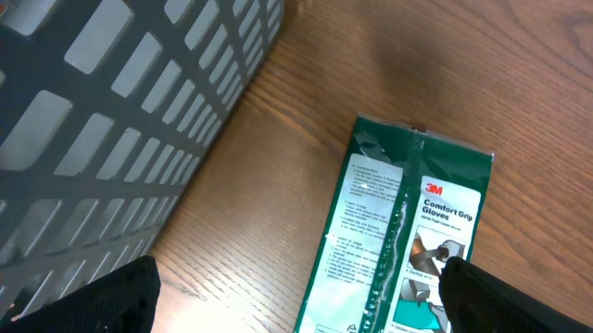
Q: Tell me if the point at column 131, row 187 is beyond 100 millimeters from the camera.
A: Yes
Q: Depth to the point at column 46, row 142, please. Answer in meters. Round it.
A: 0.10 meters
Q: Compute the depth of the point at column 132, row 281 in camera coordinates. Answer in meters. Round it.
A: 0.08 meters
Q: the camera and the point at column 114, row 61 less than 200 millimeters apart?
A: Yes
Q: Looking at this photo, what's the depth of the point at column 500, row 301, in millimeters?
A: 68 millimeters
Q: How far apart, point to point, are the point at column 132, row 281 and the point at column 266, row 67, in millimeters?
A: 268 millimeters
